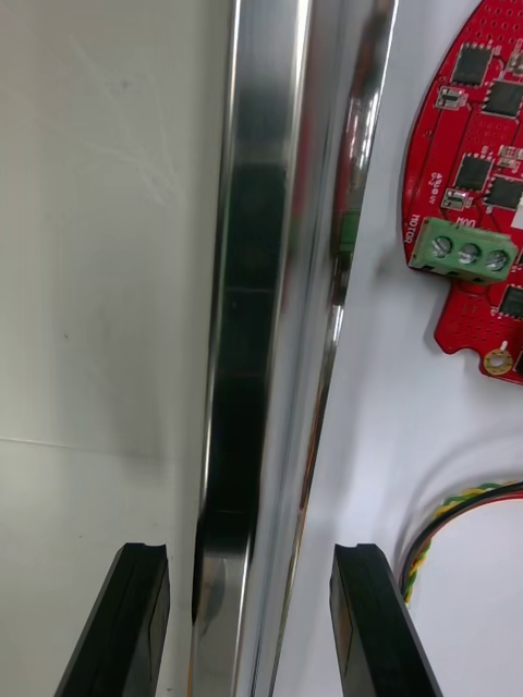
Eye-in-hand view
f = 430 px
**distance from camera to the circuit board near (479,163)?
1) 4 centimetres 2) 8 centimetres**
2

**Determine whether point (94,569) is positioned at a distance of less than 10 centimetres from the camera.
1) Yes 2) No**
2

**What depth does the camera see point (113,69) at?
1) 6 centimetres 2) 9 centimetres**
2

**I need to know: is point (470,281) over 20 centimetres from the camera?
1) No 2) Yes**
1

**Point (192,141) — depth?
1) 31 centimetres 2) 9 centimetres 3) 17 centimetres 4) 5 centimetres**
2

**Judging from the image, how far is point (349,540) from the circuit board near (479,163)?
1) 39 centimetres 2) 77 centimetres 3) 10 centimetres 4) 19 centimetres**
3

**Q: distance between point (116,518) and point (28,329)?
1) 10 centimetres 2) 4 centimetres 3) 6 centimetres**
3

